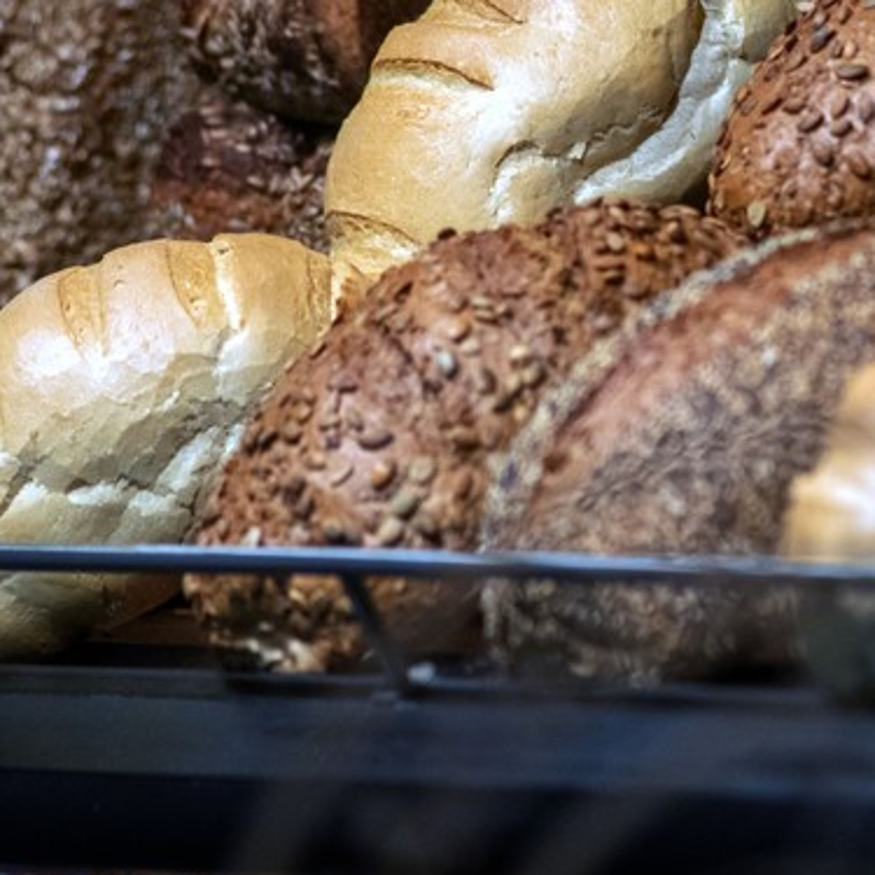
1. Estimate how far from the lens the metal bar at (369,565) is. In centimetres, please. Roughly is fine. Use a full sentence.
The range from the camera to the metal bar at (369,565) is 101 cm.
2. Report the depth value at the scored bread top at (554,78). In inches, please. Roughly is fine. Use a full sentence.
The scored bread top at (554,78) has a depth from the camera of 49 in.
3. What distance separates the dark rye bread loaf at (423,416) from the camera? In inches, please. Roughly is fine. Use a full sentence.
The dark rye bread loaf at (423,416) has a depth from the camera of 44 in.
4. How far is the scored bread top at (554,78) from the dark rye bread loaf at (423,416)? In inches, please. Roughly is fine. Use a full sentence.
As the crow flies, the scored bread top at (554,78) to the dark rye bread loaf at (423,416) is 7 in.
